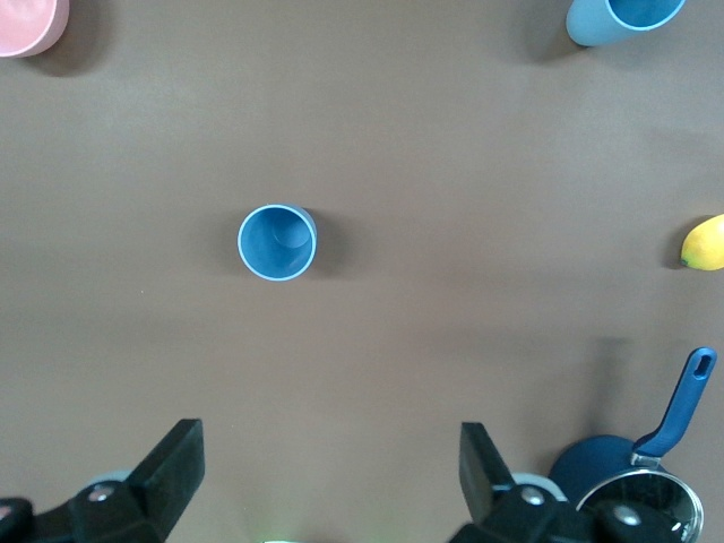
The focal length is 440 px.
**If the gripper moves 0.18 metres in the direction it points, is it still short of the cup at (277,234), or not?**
yep

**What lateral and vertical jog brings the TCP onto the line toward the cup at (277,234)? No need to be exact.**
Move the gripper 0.09 metres to the left and 0.06 metres up.

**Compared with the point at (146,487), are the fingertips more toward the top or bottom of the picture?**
The fingertips are closer to the top edge than the point at (146,487).

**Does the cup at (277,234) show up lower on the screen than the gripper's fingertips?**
Nope.

